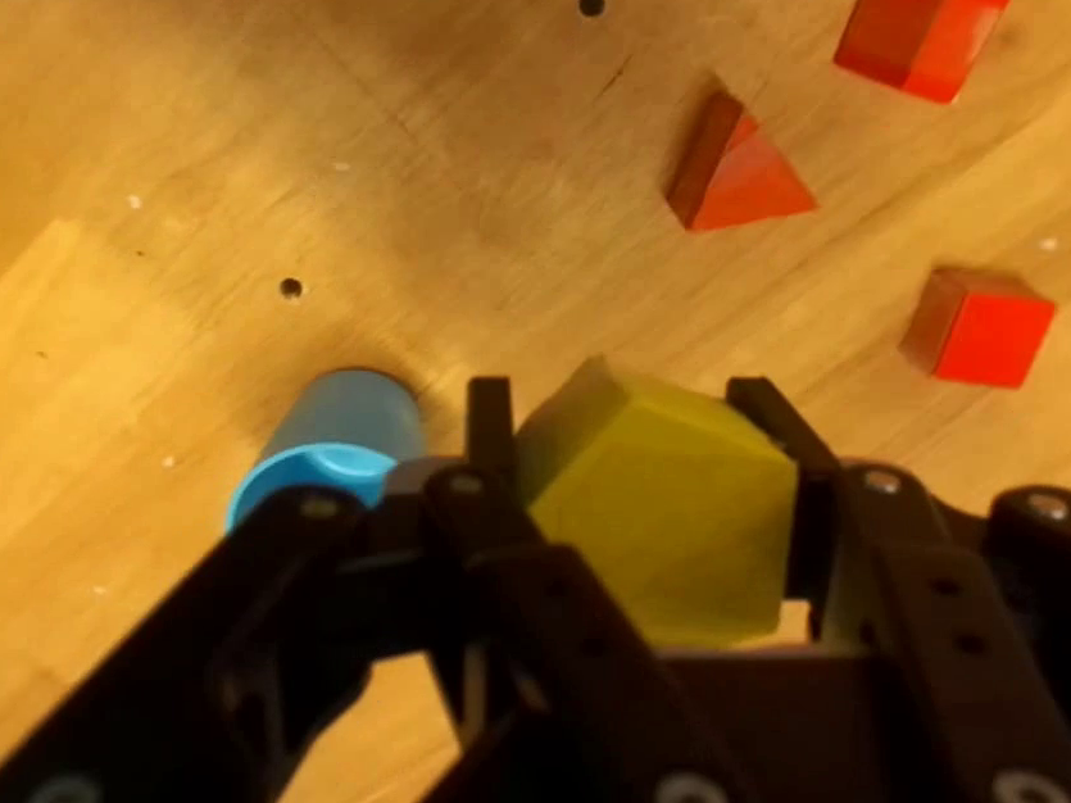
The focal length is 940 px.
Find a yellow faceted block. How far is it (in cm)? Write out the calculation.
Pixel: (684, 511)
Edges: (560, 390), (779, 610)
Apparent size = √((779 - 560)² + (610 - 390)²) = 310 px
Actual size ≈ 4.6 cm
Depth = focal length × actual size / apparent size = 940 × 4.6 / 310 = 13.9 cm
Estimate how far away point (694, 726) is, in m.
0.075
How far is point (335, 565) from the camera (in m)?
0.109
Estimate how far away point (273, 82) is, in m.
0.353
